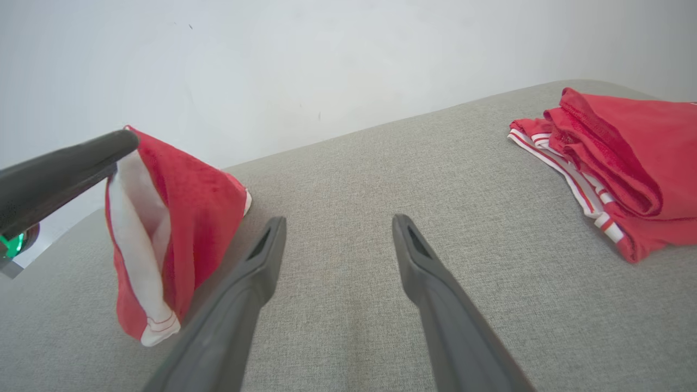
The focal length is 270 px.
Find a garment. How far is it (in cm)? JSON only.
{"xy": [182, 237], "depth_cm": 18.2}
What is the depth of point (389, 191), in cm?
27.0
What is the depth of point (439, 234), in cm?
21.4
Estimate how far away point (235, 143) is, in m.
0.643
